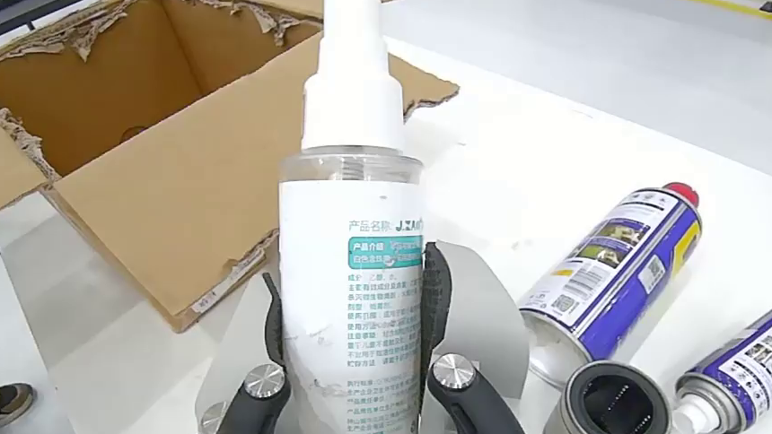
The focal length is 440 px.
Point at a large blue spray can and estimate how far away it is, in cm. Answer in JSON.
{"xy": [618, 270], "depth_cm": 27.7}
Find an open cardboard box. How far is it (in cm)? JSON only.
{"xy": [115, 104], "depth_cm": 50.3}
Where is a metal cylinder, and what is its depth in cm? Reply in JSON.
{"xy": [618, 420], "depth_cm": 24.1}
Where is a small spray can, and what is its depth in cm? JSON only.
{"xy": [758, 367], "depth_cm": 24.6}
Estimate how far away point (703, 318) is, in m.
0.318
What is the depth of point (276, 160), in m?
0.253
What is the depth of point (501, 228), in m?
0.403
